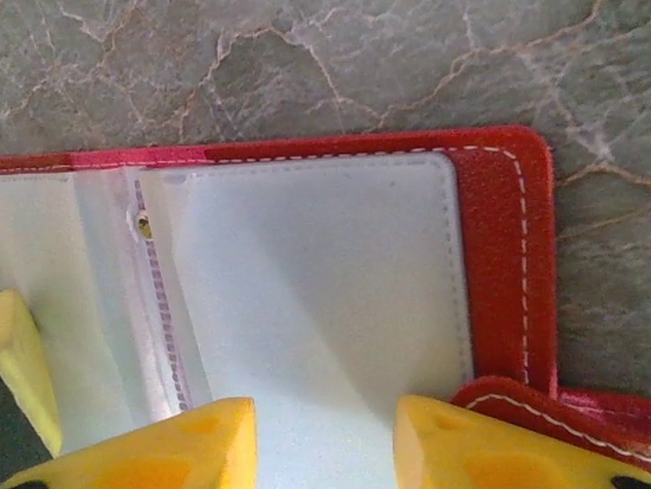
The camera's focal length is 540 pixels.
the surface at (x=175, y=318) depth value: 11.7 centimetres
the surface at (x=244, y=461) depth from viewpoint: 8.5 centimetres
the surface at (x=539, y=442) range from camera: 7.4 centimetres
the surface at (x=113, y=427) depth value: 14.5 centimetres
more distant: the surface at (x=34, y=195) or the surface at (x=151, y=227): the surface at (x=34, y=195)
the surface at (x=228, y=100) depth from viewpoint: 9.8 centimetres
